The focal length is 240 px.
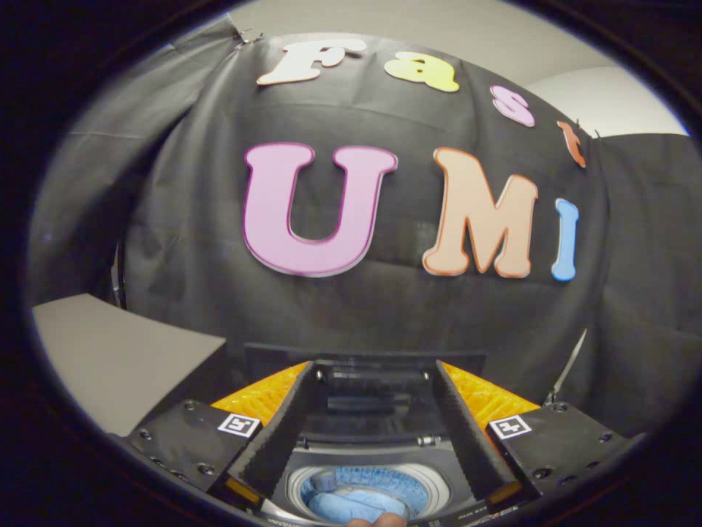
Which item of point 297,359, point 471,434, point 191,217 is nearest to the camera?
point 471,434

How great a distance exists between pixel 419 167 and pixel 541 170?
392 mm

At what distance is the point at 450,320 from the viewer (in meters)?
0.468

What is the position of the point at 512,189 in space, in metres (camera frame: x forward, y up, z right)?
(0.445, 0.209, 0.372)

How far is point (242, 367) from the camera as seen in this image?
0.462 meters

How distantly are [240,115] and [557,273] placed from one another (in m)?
0.935

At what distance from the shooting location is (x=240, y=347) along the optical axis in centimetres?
46.0

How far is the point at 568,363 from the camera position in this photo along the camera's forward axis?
0.521m

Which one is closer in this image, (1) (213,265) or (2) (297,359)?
(2) (297,359)

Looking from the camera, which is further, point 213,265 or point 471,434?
point 213,265

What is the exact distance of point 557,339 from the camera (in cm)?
49.9

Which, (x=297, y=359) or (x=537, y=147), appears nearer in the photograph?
(x=297, y=359)

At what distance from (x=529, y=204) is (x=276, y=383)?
0.633 metres

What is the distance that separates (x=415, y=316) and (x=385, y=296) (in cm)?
8.2

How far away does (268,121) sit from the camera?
0.411 m

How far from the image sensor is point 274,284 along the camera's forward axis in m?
0.452

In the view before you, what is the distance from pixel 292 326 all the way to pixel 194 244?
0.959ft

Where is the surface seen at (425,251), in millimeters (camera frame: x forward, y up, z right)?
(449, 28, 145)

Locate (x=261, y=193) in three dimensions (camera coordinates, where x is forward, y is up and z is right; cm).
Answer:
(43.3, 15.7, -18.0)

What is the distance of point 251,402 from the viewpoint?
0.276 ft

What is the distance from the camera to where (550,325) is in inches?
19.35

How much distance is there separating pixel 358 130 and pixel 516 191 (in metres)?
0.395

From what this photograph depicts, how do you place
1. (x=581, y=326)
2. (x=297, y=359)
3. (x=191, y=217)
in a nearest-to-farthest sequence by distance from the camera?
(x=297, y=359) < (x=191, y=217) < (x=581, y=326)
